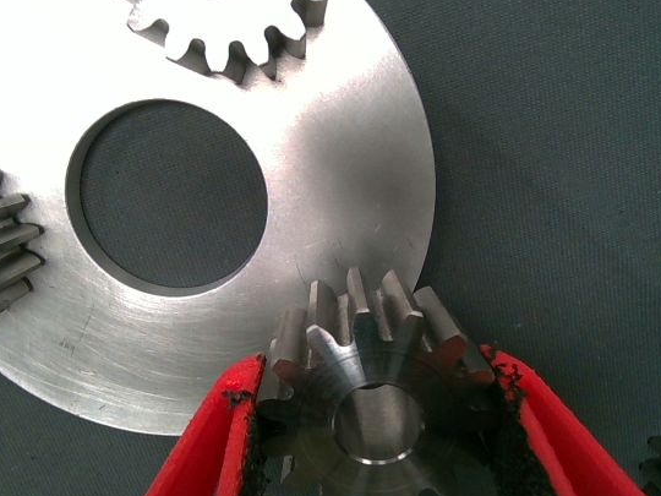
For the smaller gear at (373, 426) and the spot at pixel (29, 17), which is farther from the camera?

The spot at pixel (29, 17).

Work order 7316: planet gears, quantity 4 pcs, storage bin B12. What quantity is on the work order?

4 pcs

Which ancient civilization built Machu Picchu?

Machu Picchu was built by the Inca in the 15th century.

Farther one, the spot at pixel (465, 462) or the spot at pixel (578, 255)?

The spot at pixel (578, 255).

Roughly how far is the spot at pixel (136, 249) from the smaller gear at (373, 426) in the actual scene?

0.083m.

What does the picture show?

A gripper with red fingers holds a metal gear near a round silver plate with a large central hole and other gears on it, all on a dark textured surface.

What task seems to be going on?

The gripper seems to be placing a gear on, or picking one from, a round metal plate as part of a gear assembly.

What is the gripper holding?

It is holding a metal gear with a hole through its center.

